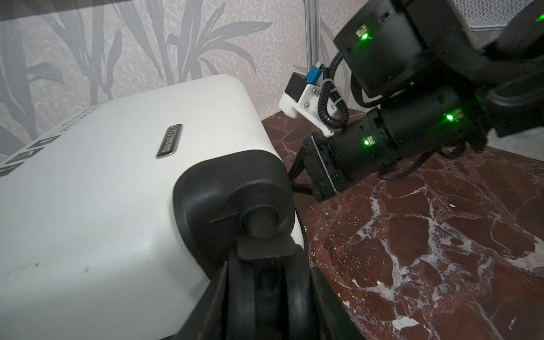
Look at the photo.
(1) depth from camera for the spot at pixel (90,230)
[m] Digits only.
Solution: 0.100
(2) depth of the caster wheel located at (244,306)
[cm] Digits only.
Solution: 6.1
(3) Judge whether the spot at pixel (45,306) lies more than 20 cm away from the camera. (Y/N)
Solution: N
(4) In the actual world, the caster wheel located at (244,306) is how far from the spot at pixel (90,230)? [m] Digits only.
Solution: 0.095
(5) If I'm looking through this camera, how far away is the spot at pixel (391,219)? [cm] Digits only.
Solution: 31.4
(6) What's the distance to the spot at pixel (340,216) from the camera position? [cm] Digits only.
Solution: 33.4
